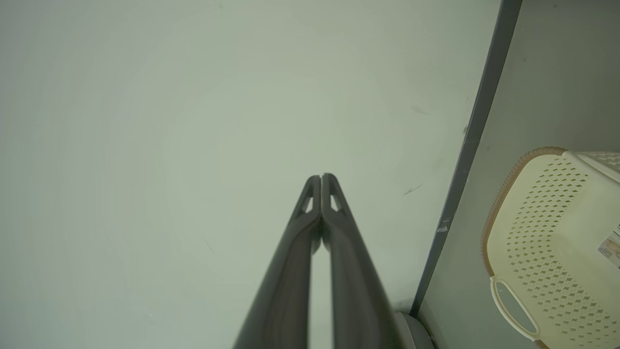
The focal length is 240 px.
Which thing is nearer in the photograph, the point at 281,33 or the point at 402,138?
the point at 281,33

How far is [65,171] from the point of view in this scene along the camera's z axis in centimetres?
51.2

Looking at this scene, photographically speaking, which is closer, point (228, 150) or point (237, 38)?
point (237, 38)

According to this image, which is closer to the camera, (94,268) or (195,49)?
(195,49)

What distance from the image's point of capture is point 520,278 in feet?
1.36

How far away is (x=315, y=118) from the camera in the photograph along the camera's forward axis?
22.04 inches

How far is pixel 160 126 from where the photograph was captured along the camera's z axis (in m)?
0.50

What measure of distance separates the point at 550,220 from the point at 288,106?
1.857ft

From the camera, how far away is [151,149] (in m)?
0.52

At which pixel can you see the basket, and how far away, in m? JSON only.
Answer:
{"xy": [547, 228], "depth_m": 0.443}

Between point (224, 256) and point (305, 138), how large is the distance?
0.44m

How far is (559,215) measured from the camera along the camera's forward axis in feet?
1.40

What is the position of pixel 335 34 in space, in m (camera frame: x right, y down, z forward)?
(0.048, -0.267, 0.458)

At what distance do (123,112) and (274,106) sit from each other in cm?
30.6

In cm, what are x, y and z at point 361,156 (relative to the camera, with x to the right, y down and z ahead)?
(13.7, -4.4, 64.8)

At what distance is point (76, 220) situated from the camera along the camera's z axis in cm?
58.0

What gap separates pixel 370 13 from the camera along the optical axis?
442mm

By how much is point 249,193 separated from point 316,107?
0.28 meters
